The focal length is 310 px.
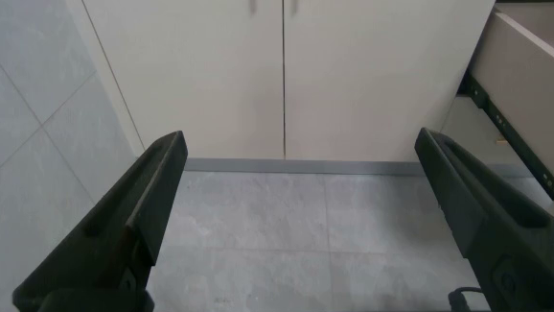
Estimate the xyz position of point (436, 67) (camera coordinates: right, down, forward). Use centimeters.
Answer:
(31.8, -17.5, 61.2)

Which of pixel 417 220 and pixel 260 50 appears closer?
pixel 260 50

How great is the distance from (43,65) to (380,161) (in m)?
0.739

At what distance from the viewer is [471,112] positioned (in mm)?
666

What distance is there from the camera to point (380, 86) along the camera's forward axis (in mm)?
652

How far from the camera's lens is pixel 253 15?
565mm

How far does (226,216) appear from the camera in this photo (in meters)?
0.823

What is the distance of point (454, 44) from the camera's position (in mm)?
577

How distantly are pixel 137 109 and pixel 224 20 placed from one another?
30.9 centimetres

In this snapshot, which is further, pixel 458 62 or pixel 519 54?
pixel 458 62

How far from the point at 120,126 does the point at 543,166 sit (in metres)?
0.833

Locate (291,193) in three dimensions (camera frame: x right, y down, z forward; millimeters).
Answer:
(42, 105, 869)

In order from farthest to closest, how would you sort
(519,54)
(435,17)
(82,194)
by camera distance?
(82,194)
(435,17)
(519,54)

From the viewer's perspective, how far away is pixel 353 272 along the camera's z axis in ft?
2.326

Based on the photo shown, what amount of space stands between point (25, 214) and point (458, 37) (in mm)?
808

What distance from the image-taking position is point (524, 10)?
575mm

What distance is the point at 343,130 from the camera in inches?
29.25

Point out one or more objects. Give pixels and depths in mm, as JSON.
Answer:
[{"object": "floor", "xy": [290, 231], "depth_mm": 783}]
